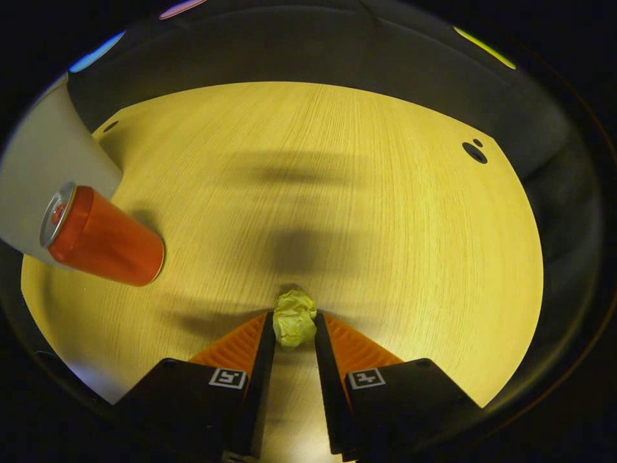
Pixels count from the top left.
The surface at (417, 292) lies at roughly 180 millimetres from the camera.
The surface at (149, 149) lies at roughly 239 millimetres from the camera.
The surface at (275, 134) lies at roughly 259 millimetres from the camera.
The surface at (204, 262) lies at roughly 168 millimetres from the camera.
The surface at (205, 222) lies at roughly 187 millimetres from the camera.
